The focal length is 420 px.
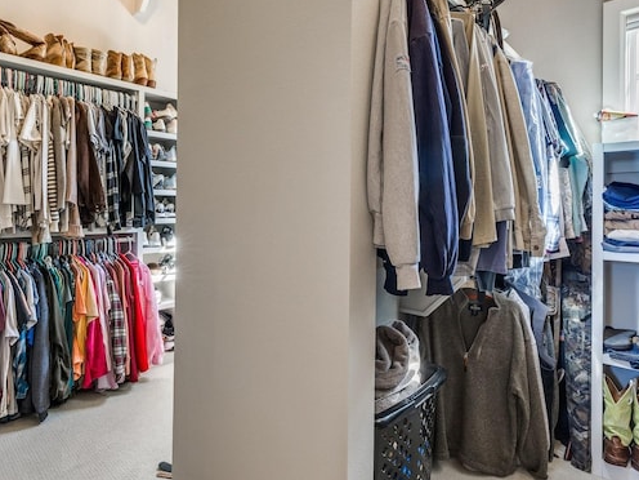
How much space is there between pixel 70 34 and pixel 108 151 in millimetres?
1046

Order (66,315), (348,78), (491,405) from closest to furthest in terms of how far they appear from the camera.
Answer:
(348,78) < (491,405) < (66,315)

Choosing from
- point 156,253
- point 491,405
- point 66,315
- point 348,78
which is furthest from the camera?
point 156,253

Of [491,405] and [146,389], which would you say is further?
[146,389]

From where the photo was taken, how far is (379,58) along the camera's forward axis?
3.40ft

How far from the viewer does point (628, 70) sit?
86.5 inches

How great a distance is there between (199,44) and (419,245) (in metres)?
1.08

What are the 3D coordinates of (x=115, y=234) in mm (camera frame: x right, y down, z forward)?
(-1445, -49, 2987)

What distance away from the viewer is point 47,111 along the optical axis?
2413 millimetres

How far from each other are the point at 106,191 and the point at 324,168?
6.80 ft

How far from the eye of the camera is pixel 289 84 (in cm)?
113

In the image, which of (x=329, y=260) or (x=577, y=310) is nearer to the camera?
(x=329, y=260)

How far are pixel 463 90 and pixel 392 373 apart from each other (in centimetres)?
89

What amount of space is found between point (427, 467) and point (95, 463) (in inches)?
60.2

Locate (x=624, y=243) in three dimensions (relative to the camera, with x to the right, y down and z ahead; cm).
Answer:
(141, 1, 191)

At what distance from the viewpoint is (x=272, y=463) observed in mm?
1219

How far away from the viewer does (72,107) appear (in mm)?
2514

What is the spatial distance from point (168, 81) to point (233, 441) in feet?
10.3

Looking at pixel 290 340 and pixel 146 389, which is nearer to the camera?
pixel 290 340

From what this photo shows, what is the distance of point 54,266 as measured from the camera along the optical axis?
8.39 feet

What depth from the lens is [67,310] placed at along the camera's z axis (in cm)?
253

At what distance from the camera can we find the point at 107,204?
2.64m

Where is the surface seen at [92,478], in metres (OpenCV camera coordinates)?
(-0.99, 1.02, 1.90)
